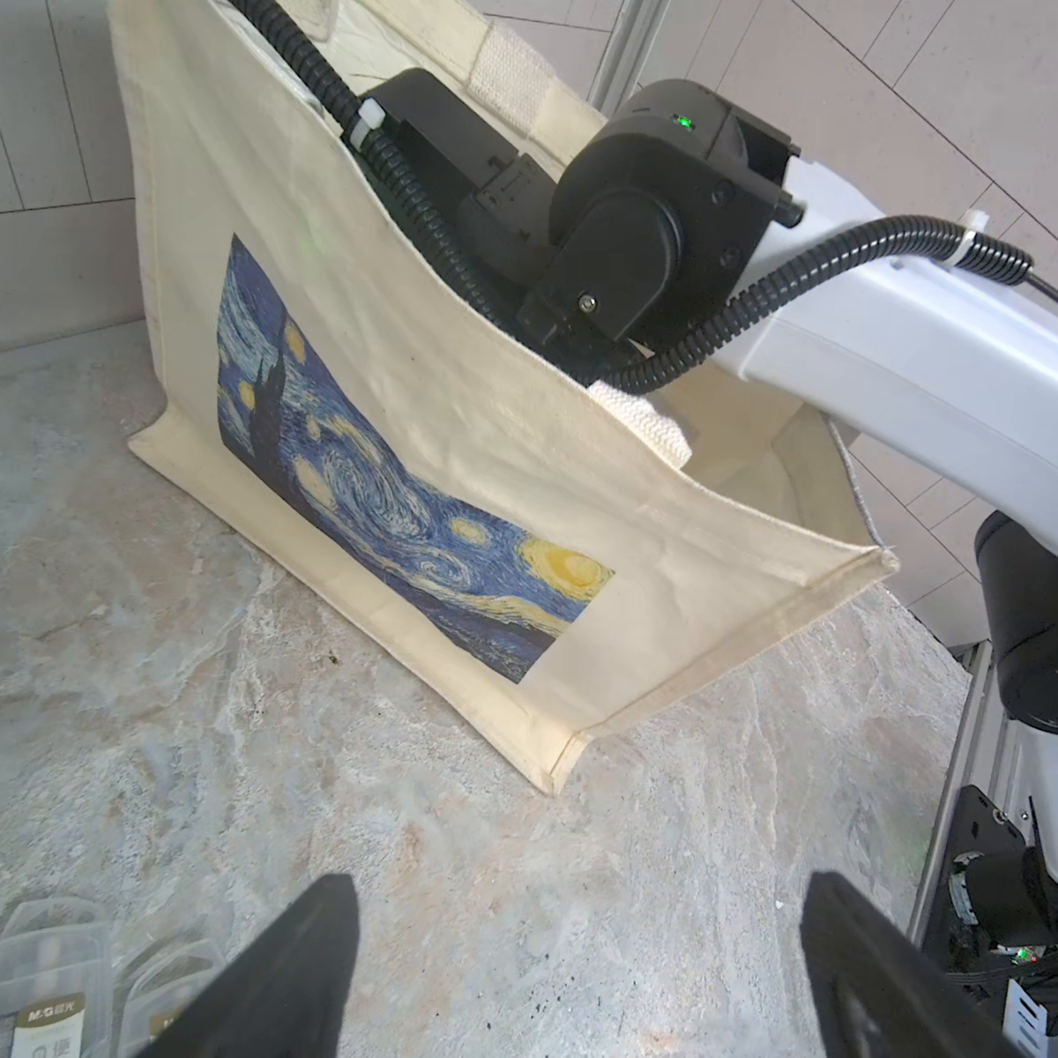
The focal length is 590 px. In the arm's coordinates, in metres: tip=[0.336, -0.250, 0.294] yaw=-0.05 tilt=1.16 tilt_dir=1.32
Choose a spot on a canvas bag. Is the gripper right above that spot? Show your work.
Canvas bag: at (570, 578)
Where the gripper would land: (361, 989)
Offset right in the picture ~ 0.041 m
Offset up in the picture ~ 0.137 m
Picture right, in the arm's axes = (cos(yaw), sin(yaw)) = (cos(-0.05), sin(-0.05)) = (0.999, -0.050)
Picture up, in the arm's axes = (-sin(yaw), cos(yaw)) = (0.050, 0.999)
Move = offset right * picture right + offset up * picture up = 0.041 * (0.999, -0.050) + 0.137 * (0.050, 0.999) = (0.048, 0.135) m
New position = tip + move = (0.336, -0.250) + (0.048, 0.135) = (0.384, -0.115) m
Length of the move = sqrt(0.048**2 + 0.135**2) = 0.143 m
Lined up (within 0.02 m)? 0.143 >= 0.02, so no
